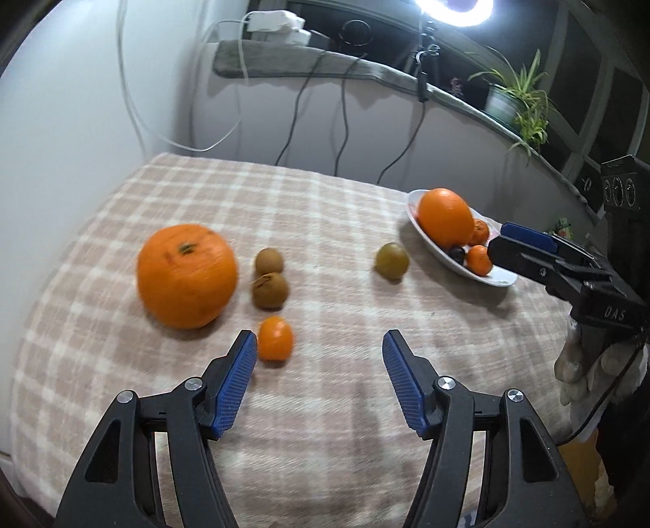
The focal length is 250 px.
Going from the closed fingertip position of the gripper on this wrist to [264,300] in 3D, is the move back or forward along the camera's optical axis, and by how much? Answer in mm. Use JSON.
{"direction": "forward", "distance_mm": 42}

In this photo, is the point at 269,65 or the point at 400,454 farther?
the point at 269,65

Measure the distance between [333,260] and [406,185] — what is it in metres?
0.433

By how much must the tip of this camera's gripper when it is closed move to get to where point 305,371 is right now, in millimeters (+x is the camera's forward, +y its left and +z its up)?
(23, 10, -31)

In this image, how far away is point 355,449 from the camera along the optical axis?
0.121 m

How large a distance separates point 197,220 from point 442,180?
1.850 feet

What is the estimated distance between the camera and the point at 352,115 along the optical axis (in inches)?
17.23

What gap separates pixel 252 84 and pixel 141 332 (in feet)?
1.542

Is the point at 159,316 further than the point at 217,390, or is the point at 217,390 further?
the point at 159,316

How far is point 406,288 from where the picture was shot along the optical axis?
0.228 metres

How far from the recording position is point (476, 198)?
58.1 cm

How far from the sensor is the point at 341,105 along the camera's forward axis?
0.422m

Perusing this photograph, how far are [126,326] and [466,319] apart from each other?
0.295m

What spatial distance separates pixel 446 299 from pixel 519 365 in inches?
4.55

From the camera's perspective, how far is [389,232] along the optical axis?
0.937ft

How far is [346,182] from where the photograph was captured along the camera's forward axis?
35.1cm

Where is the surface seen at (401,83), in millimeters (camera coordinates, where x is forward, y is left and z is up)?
(375, -159, 369)

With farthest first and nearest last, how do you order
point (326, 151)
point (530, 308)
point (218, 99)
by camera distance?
1. point (326, 151)
2. point (218, 99)
3. point (530, 308)

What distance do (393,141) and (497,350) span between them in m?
0.461

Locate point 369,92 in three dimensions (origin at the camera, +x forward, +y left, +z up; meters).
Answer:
(0.399, -0.096, 0.352)

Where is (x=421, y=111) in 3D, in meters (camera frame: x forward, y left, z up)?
(0.422, -0.214, 0.337)

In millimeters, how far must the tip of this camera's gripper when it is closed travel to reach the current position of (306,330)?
46

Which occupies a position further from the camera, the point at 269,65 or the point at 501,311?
the point at 269,65

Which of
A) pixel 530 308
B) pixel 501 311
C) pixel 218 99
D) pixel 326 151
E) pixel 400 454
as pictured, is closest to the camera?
pixel 400 454

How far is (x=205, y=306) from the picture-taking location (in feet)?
0.442

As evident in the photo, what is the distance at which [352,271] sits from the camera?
0.746 ft

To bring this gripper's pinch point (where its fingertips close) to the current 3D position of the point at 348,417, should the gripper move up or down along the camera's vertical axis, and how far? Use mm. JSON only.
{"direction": "down", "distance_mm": 57}
